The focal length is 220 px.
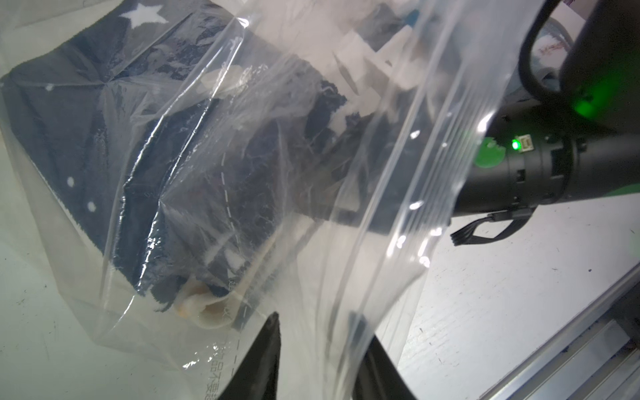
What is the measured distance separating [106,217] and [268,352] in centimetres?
21.1

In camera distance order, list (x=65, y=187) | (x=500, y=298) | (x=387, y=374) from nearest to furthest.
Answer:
(x=387, y=374), (x=65, y=187), (x=500, y=298)

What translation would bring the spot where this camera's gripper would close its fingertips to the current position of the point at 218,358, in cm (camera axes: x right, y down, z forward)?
(-9.7, 9.7, 12.4)

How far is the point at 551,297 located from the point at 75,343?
19.76 inches

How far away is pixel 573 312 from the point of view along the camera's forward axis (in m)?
0.246

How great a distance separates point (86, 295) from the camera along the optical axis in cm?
23.2

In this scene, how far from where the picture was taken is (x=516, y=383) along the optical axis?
0.223 m

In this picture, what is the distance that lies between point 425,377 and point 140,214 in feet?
0.979

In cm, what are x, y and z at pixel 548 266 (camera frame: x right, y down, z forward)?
(27.0, 7.5, 26.1)

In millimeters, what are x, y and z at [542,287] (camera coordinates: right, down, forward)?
(256, 95, 253)

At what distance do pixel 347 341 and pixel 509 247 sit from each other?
27.7cm

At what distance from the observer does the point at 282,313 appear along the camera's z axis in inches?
7.56

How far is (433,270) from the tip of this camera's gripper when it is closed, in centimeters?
21.0

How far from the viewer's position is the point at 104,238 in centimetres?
19.3

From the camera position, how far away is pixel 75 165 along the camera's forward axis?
0.687 feet

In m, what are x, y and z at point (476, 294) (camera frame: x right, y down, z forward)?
(0.177, 0.101, 0.249)

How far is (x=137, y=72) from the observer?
24.4cm

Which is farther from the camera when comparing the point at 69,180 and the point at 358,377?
the point at 69,180

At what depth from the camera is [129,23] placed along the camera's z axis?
26.8 centimetres

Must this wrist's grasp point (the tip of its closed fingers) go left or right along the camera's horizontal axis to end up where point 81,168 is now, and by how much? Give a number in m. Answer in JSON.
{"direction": "left", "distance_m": 0.220}

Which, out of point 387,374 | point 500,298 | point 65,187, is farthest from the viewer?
point 500,298

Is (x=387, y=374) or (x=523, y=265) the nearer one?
(x=387, y=374)

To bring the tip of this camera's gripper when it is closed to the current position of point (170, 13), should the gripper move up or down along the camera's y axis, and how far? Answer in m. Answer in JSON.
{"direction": "up", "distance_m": 0.261}

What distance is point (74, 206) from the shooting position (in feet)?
0.657

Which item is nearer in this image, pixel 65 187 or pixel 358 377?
pixel 358 377

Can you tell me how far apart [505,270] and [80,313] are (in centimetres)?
46.0

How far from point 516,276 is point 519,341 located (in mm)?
63
